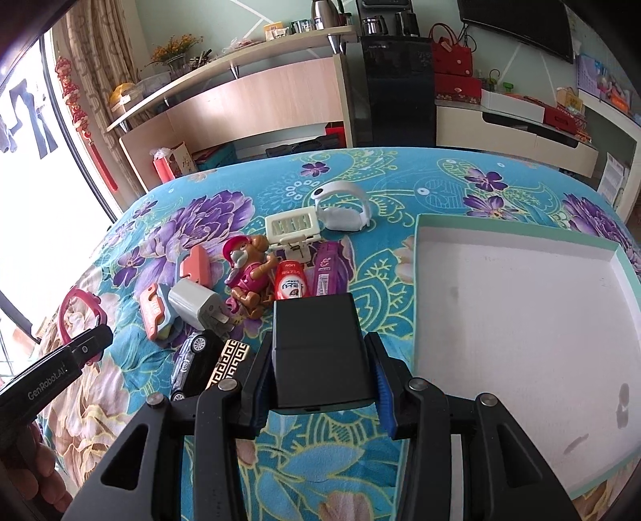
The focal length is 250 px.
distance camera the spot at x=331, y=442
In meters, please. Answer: about 0.124 meters
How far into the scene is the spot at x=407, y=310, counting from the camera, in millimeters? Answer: about 176 millimeters
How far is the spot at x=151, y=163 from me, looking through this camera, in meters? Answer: about 1.131 meters
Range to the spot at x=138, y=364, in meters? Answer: about 0.178 meters
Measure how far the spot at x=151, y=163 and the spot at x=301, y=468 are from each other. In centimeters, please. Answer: about 164.7 centimeters
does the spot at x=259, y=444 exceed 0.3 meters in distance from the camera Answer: no
